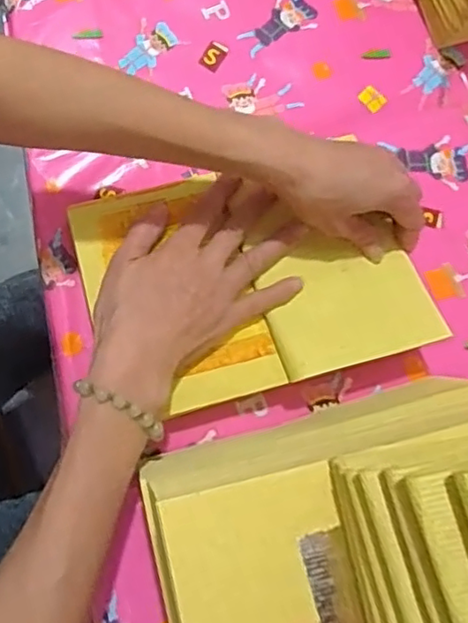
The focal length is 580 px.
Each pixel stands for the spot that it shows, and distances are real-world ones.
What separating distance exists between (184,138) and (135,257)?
10.2 centimetres

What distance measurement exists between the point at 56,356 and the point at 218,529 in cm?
19.5

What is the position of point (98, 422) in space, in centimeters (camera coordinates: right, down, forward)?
(-8.1, 6.0, 35.9)

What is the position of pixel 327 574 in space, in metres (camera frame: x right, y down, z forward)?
(0.034, 0.106, 0.311)

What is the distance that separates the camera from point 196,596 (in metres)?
0.298

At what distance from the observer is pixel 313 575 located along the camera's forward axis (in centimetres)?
31.1

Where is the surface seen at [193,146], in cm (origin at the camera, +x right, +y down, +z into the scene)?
(-2.3, -9.9, 33.6)

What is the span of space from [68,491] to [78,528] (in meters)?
0.018

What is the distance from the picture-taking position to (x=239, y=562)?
30.4cm

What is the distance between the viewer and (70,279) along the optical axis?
1.466ft

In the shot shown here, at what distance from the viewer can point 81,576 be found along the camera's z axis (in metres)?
0.352

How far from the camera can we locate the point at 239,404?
475 millimetres

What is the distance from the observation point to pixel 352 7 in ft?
1.676

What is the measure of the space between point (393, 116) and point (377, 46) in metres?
0.068

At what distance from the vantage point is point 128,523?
0.450 meters

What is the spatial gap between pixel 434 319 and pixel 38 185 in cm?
30.4

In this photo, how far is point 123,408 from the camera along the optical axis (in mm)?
361

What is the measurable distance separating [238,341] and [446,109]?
0.918 ft
